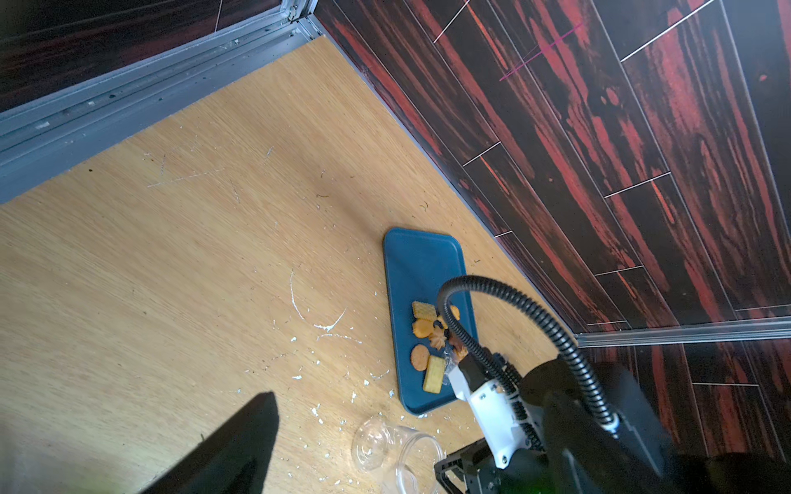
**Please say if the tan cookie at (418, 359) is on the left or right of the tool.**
Right, as far as I can tell.

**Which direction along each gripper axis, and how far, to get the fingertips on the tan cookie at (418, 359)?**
Move 1.0 inches right, 11.5 inches down and 11.5 inches forward.

